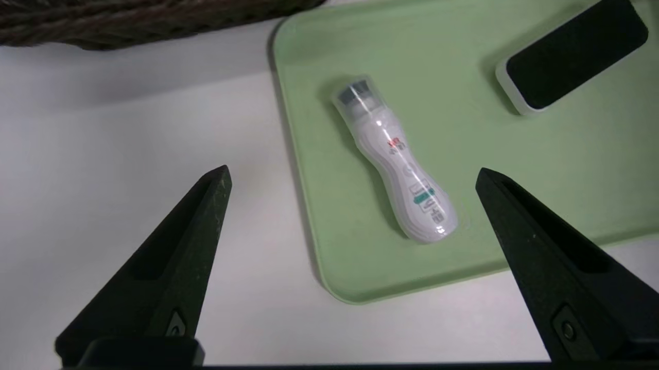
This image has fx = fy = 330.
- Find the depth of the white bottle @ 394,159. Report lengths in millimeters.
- 271 mm
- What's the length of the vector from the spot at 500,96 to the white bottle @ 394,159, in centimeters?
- 13.7 cm
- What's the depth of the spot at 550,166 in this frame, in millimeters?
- 316 mm
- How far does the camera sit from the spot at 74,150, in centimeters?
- 29.6 cm
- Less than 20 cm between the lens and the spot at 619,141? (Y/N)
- N
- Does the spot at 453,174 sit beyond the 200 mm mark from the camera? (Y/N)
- Y
